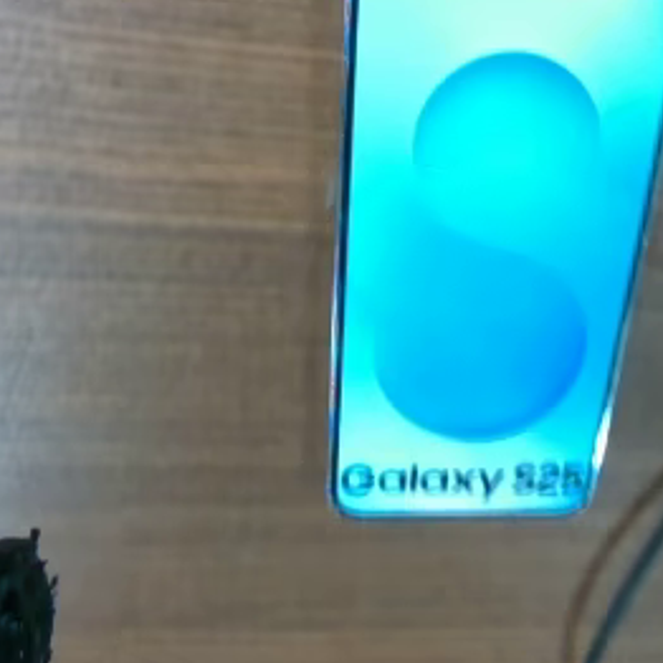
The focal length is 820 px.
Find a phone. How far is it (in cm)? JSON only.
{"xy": [514, 13], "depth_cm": 16.6}
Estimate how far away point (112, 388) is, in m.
0.198
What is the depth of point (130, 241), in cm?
18.3
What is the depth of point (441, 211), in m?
0.182
